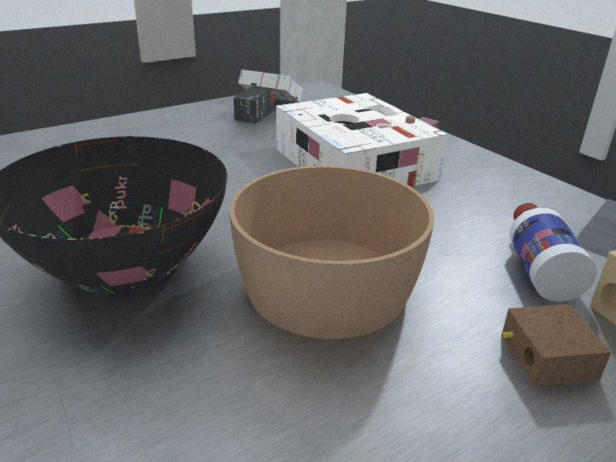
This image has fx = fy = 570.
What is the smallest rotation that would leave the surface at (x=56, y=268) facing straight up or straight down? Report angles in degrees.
62 deg

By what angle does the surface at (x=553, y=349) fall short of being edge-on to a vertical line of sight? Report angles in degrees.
90 deg

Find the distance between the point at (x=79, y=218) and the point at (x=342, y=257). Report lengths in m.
0.30 m

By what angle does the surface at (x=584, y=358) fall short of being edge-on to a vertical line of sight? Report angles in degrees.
1 deg

